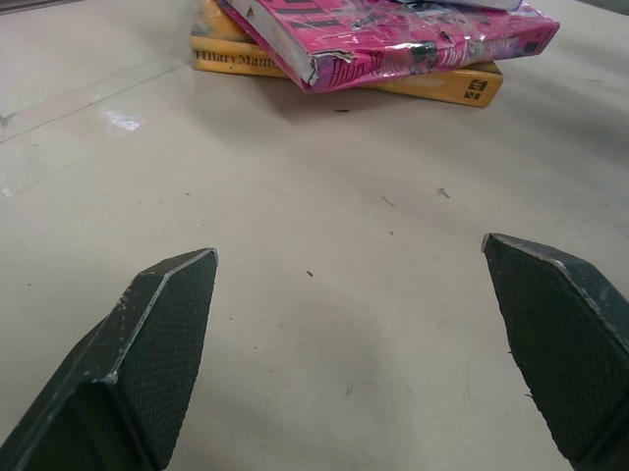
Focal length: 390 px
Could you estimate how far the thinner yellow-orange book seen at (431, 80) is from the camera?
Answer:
The camera is 280 mm from the thinner yellow-orange book seen at (431, 80).
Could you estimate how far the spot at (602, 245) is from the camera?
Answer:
The camera is 206 mm from the spot at (602, 245).
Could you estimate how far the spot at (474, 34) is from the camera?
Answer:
The camera is 256 mm from the spot at (474, 34).
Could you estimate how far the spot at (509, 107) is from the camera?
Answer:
The camera is 305 mm from the spot at (509, 107).
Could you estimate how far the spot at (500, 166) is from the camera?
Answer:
The camera is 244 mm from the spot at (500, 166).
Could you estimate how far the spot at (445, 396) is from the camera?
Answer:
The camera is 135 mm from the spot at (445, 396).
